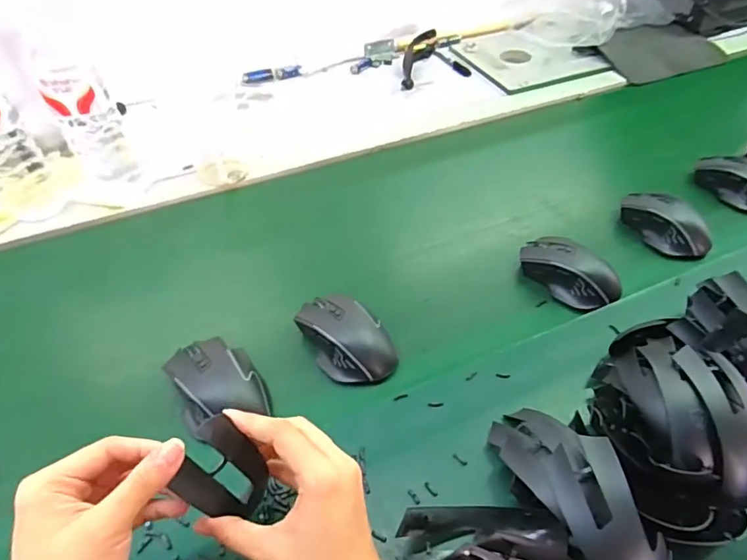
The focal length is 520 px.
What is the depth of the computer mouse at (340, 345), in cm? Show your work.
Opposite edges: (323, 296), (372, 384)
True size across the line of sight ≈ 9.8 cm
Apparent size = √((372 − 323)² + (384 − 296)²) = 101 px
Distance = focal length × true size ÷ apparent size = 520 × 9.8 ÷ 101 = 50.5 cm
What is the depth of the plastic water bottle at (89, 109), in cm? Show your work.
Opposite edges: (43, 33), (126, 184)
True size across the line of sight ≈ 21.0 cm
Apparent size = √((126 − 43)² + (184 − 33)²) = 172 px
Distance = focal length × true size ÷ apparent size = 520 × 21.0 ÷ 172 = 63.5 cm
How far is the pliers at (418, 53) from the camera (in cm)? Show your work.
Opposite edges: (436, 31), (402, 88)
True size across the line of sight ≈ 11.8 cm
Apparent size = √((436 − 402)² + (88 − 31)²) = 66 px
Distance = focal length × true size ÷ apparent size = 520 × 11.8 ÷ 66 = 93.0 cm
